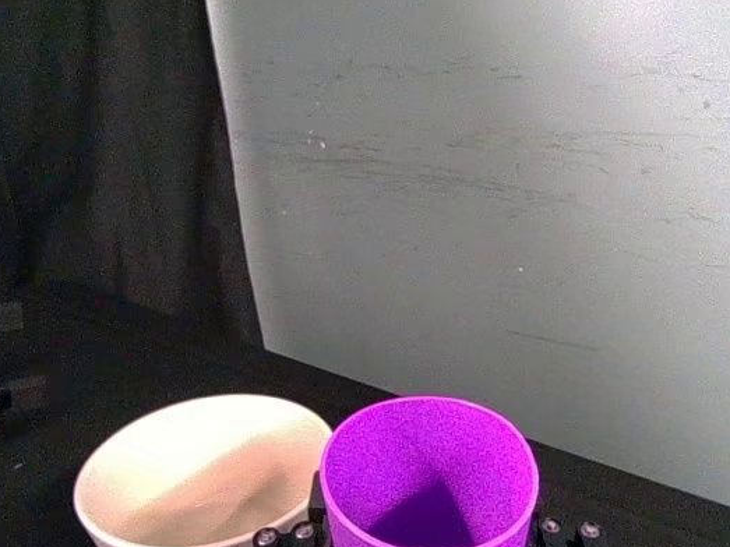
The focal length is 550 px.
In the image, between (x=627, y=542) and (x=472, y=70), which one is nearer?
(x=627, y=542)

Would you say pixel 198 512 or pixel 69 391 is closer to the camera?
pixel 198 512

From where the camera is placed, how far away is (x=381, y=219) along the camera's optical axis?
0.823m

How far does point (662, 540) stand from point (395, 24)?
2.135 feet

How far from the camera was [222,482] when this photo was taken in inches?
13.84

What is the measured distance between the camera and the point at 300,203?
0.906m

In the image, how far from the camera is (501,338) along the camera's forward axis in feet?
2.498

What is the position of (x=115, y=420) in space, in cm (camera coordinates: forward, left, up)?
(47.6, 21.5, -12.7)

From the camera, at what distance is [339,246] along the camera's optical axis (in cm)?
88.3

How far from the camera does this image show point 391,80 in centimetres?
75.2

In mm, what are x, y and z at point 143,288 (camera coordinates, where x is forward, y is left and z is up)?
(930, 370, -25)

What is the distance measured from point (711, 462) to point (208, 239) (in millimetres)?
773

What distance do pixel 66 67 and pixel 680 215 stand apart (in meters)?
0.830

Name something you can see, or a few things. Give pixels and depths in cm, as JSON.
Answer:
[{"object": "purple cup", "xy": [427, 497], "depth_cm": 15.9}, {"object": "cream bowl", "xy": [197, 487], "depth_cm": 34.6}]

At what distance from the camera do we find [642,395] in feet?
2.198

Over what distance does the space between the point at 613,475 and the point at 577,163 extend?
0.380m

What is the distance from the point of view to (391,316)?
0.861 metres

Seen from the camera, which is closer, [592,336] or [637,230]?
[637,230]
